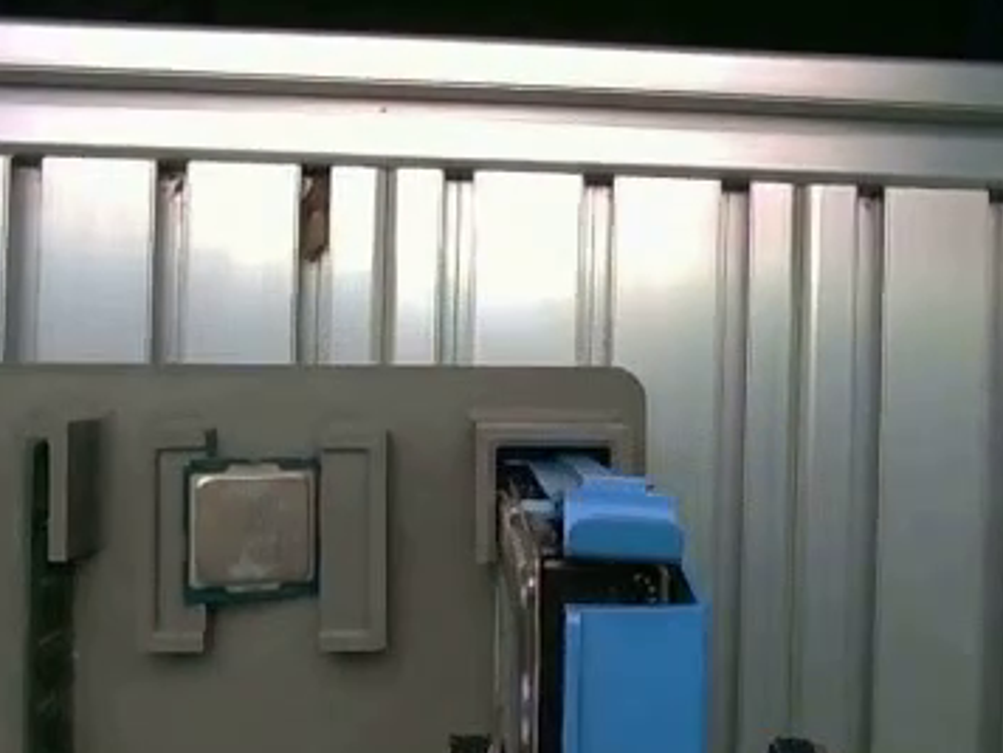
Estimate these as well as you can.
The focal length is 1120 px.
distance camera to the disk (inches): 6
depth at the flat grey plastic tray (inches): 12
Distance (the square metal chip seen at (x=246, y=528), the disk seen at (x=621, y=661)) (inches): 7
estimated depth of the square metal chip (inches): 12
